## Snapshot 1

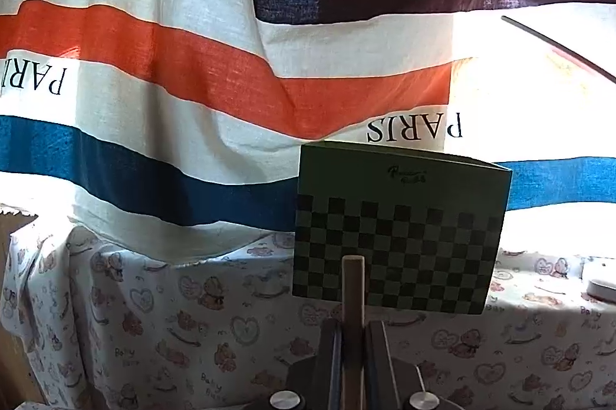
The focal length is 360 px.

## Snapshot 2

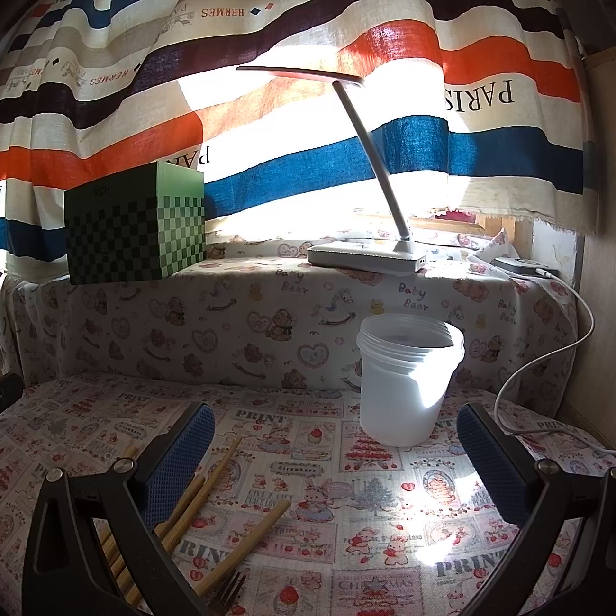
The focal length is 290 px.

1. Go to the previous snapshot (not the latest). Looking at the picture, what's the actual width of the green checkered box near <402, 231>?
0.171 meters
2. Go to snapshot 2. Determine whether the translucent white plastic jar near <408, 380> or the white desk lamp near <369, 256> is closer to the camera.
The translucent white plastic jar
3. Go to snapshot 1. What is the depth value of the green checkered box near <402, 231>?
0.290 meters
